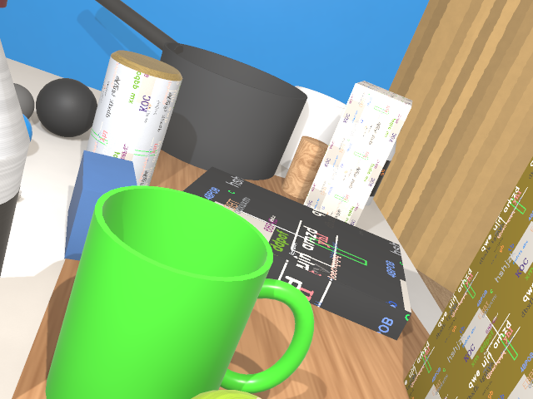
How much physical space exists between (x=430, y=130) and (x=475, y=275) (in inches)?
110.29

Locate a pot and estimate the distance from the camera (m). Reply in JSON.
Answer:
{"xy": [221, 106], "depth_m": 0.613}

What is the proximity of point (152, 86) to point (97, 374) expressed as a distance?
287 mm

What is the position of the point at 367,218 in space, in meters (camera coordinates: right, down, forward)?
(0.137, 0.025, 0.707)

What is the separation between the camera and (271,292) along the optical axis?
253 mm

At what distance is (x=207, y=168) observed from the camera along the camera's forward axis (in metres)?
0.64

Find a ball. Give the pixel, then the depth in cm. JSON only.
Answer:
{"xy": [66, 107], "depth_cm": 53.9}

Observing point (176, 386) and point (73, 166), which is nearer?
point (176, 386)

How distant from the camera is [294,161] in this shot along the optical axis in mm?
668

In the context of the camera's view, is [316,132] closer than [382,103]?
No

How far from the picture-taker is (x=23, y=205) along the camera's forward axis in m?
0.41

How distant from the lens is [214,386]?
0.25 m

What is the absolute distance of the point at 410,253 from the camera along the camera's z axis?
3.09 meters

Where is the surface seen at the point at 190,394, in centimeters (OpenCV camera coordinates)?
(-3.4, 8.8, 23.6)

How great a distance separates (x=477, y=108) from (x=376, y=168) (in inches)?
98.71

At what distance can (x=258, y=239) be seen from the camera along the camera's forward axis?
0.27m

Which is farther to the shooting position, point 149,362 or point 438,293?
point 438,293

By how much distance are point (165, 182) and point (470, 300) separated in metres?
0.34

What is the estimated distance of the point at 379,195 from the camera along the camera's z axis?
320.4 cm
